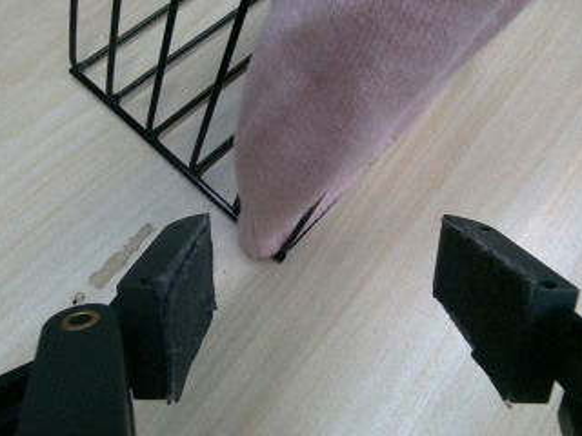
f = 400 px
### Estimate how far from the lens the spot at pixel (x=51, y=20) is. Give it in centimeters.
23.8 cm

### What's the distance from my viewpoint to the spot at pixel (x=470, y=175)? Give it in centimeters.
22.8 cm

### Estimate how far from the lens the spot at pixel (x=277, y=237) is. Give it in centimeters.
17.0 cm

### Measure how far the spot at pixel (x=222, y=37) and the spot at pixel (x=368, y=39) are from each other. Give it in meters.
0.189 m

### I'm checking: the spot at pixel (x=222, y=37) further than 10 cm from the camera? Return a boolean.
true

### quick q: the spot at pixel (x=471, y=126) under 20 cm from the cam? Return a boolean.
false

